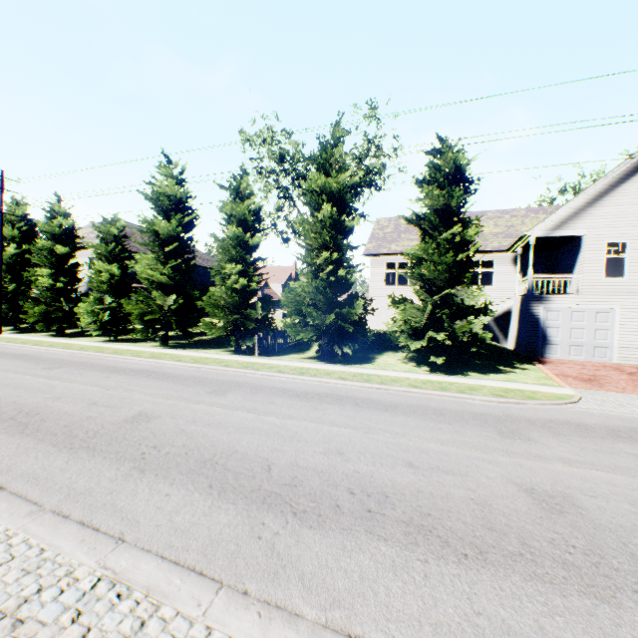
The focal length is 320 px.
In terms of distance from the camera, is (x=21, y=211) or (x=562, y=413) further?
(x=21, y=211)

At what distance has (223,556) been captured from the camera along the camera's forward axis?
3.35 metres

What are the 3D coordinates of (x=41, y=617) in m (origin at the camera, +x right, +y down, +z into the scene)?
(-2.28, 2.45, 2.62)

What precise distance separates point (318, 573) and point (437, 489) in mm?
2409

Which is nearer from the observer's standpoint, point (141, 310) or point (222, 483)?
point (222, 483)

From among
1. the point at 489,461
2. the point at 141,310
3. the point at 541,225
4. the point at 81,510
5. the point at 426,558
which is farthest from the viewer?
the point at 141,310

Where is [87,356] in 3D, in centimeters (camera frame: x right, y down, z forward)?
(-1162, 187, 1599)

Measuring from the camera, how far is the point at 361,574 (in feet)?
10.4

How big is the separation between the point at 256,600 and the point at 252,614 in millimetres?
133

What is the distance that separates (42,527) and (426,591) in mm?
4248

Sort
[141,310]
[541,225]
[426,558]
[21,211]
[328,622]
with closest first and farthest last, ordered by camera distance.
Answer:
[328,622] → [426,558] → [541,225] → [141,310] → [21,211]

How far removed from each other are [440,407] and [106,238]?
25019 millimetres

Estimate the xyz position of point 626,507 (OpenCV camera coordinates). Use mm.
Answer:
(4365, 2681, 4527)

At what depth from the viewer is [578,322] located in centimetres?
1712

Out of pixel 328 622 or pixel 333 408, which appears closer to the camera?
pixel 328 622

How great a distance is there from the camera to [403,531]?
3.83 metres

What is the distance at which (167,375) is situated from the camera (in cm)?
1220

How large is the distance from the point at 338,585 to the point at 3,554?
3409mm

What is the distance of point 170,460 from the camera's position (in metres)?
5.42

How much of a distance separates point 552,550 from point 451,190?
533 inches

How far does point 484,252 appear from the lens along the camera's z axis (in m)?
22.7

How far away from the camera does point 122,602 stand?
2783mm

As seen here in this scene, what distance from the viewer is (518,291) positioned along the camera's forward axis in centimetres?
2016
